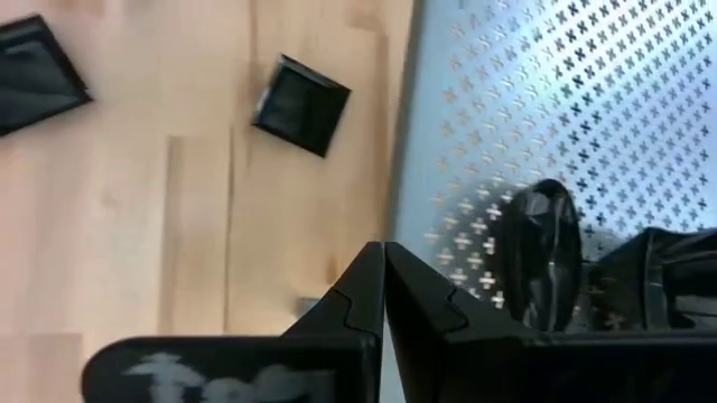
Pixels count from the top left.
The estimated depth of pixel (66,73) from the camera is 9.5 inches.
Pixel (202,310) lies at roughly 11.2 inches from the camera.
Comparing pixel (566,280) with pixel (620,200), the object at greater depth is pixel (620,200).
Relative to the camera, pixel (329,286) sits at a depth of 12.6 inches.
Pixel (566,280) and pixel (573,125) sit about 3.4 inches from each other.
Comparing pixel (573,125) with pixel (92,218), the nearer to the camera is pixel (573,125).
